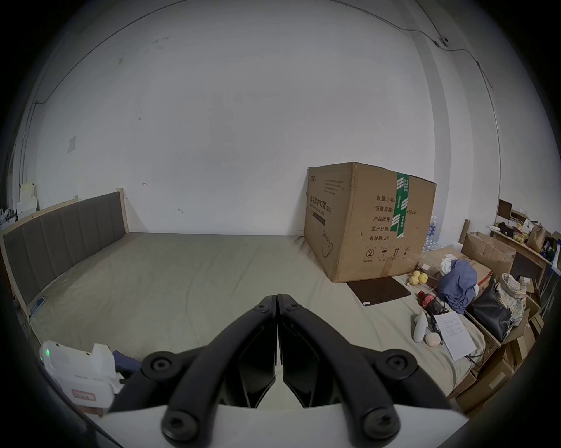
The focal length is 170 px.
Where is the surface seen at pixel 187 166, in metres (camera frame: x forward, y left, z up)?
(1.000, 0.653, 0.409)

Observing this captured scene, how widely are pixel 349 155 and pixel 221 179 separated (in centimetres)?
94.2

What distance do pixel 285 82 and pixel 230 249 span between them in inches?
47.42

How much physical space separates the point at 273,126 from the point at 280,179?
37.3cm

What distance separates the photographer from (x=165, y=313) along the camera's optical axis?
0.403 m

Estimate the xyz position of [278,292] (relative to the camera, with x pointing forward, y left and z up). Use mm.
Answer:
(591, 7, -255)

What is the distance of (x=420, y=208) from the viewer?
0.599 m

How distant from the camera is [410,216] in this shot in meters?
0.602

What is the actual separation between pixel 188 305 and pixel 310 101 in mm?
1361

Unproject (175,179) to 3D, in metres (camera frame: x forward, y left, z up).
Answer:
(1.015, 0.755, 0.321)

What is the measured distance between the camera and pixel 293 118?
3.254ft

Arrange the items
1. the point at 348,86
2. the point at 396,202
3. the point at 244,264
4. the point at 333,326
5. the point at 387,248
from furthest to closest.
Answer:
the point at 348,86, the point at 244,264, the point at 387,248, the point at 396,202, the point at 333,326

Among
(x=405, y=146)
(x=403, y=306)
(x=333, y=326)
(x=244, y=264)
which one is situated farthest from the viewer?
(x=405, y=146)

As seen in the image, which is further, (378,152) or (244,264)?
(378,152)

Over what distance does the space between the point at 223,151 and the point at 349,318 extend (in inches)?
45.15

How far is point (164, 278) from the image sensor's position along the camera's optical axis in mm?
577

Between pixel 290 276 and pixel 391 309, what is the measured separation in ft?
1.449

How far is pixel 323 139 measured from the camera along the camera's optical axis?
1.057 m

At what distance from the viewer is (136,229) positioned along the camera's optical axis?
1.063 metres

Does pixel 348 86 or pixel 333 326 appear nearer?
pixel 333 326

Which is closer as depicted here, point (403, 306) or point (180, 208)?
point (403, 306)

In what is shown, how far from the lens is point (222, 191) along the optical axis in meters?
1.087

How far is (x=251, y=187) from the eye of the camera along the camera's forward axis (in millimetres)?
1104
